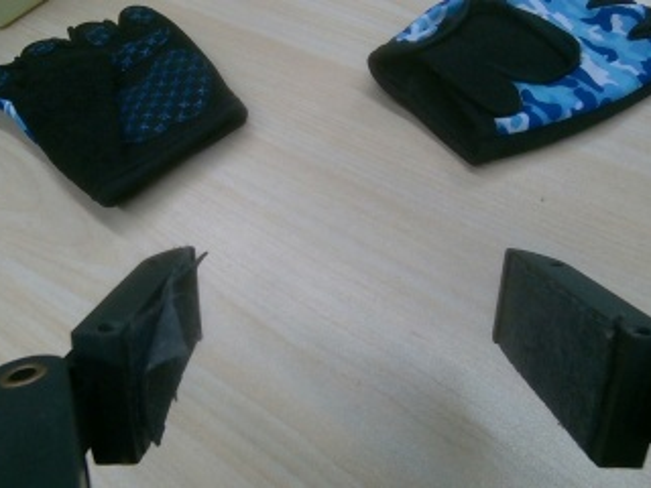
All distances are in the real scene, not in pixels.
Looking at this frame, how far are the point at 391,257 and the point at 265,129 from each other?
0.255 feet

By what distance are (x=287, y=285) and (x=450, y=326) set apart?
5.3cm

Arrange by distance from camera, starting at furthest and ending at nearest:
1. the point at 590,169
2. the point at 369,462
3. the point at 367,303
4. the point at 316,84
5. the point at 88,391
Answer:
the point at 316,84 > the point at 590,169 > the point at 367,303 > the point at 369,462 > the point at 88,391

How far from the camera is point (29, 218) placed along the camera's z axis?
0.166m

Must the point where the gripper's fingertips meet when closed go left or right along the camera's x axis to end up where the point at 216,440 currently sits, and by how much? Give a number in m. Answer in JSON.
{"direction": "left", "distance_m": 0.035}

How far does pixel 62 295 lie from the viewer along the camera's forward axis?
5.86 inches

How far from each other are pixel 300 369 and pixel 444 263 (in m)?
0.058

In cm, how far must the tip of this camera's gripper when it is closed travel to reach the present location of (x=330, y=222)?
4.8

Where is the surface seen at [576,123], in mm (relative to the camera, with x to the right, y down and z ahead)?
(92, -44, 166)

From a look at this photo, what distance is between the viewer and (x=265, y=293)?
146mm

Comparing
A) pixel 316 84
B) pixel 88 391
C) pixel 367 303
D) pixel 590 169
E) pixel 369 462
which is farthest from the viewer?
pixel 316 84

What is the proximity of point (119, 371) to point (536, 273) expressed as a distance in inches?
2.93

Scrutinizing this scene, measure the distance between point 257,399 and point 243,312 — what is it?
0.092 feet

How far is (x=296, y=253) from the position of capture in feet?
0.501

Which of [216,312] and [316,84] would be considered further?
[316,84]

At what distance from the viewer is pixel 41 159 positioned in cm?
18.1

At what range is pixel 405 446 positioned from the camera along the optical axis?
0.397 ft

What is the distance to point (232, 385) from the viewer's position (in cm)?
13.1

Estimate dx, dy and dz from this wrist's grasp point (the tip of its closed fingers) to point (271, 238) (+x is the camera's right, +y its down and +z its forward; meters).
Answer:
(-0.023, -0.008, 0.044)

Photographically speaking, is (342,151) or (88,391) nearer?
(88,391)

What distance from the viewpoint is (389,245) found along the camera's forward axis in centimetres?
15.3

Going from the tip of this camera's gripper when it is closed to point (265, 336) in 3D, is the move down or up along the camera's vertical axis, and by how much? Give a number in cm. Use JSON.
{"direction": "down", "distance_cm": 2.3}

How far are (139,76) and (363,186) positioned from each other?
0.112 meters

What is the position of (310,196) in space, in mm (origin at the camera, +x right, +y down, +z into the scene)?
(-6, -18, 164)

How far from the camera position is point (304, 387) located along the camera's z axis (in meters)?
0.130

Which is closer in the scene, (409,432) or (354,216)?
(409,432)

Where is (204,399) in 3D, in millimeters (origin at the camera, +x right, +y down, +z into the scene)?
(-36, 46, 130)
